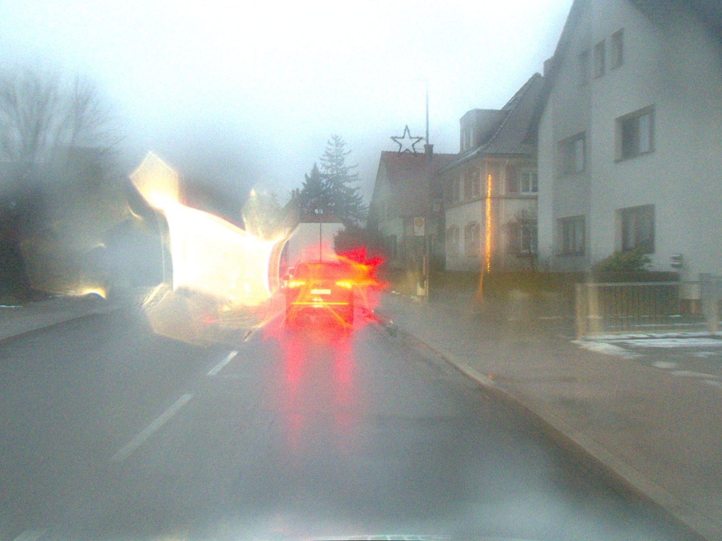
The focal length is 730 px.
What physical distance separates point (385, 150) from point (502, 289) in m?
41.7

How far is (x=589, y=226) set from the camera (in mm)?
25155

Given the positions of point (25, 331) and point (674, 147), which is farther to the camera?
point (674, 147)

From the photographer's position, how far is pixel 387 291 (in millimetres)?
37462

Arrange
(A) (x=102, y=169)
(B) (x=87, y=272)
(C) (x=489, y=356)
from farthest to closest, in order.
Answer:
(A) (x=102, y=169) → (B) (x=87, y=272) → (C) (x=489, y=356)

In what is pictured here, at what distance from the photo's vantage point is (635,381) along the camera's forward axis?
29.6 feet

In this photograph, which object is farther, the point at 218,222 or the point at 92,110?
the point at 92,110

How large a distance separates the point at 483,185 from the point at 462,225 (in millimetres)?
4474

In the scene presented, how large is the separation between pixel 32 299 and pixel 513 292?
20.5 meters

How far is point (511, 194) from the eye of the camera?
119 feet

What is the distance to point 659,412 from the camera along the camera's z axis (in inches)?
276

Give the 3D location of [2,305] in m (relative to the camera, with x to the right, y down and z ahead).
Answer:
(-12.68, 1.20, 25.97)

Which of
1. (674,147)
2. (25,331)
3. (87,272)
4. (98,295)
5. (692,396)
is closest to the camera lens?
(692,396)

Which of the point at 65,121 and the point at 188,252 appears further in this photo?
the point at 65,121

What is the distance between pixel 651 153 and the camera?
21398mm

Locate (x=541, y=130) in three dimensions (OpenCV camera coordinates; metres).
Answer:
(7.28, -5.39, 29.32)

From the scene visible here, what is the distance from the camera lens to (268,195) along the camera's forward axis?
2361 centimetres

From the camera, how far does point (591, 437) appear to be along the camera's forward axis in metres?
6.12

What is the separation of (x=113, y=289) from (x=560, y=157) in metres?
21.6

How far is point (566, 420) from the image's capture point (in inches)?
265

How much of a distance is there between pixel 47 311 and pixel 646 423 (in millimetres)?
21857

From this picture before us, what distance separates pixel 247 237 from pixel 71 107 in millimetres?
18298

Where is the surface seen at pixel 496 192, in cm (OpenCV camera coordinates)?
(675, -370, 3618)
